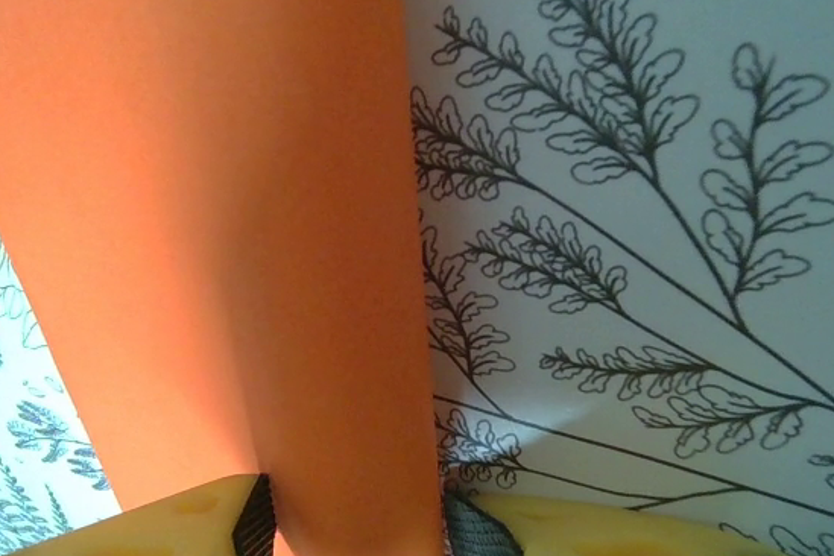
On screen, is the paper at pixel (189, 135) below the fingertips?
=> no
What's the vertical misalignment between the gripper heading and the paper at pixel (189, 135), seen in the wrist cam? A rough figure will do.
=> up 2 inches
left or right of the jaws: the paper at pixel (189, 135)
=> left
